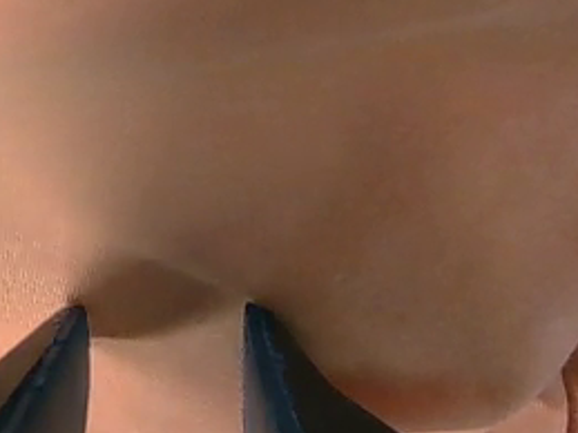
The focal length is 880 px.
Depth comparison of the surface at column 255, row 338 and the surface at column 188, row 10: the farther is the surface at column 255, row 338.
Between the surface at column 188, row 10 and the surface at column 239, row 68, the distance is 1.0 centimeters.
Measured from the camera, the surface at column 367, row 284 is 13.3 centimeters away.
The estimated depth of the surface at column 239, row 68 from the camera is 11.3 centimeters.
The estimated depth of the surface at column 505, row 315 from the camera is 13.2 centimeters.
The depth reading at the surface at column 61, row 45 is 11.2 centimeters.
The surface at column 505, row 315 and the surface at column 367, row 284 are 2.0 centimeters apart.
